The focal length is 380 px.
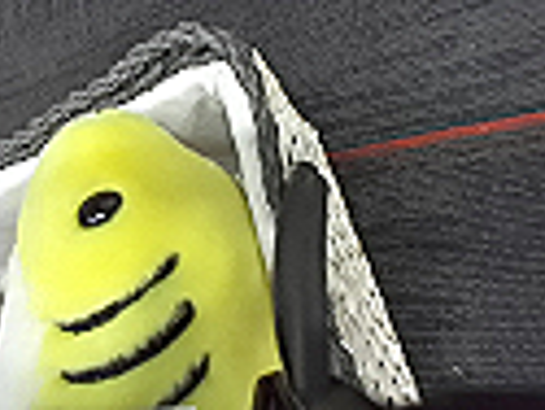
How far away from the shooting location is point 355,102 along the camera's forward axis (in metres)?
0.305

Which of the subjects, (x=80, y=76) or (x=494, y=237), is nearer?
(x=494, y=237)

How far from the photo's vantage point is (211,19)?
1.128 ft

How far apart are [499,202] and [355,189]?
0.093m

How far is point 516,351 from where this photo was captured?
0.864 ft

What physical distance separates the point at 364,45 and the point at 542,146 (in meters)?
0.140

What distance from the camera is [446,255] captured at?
0.279m

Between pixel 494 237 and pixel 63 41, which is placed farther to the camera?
pixel 63 41

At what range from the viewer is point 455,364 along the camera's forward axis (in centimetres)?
27.3

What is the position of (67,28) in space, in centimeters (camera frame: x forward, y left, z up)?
(39.7, 22.5, 19.5)

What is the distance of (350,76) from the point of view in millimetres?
307

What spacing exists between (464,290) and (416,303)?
32mm

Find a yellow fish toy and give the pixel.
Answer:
(137, 294)

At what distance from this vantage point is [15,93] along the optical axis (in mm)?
417

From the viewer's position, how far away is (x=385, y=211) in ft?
0.961

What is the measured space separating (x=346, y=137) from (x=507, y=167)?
108mm

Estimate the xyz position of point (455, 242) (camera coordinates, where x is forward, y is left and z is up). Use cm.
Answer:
(27.8, -12.6, -2.6)

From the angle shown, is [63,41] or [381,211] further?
[63,41]
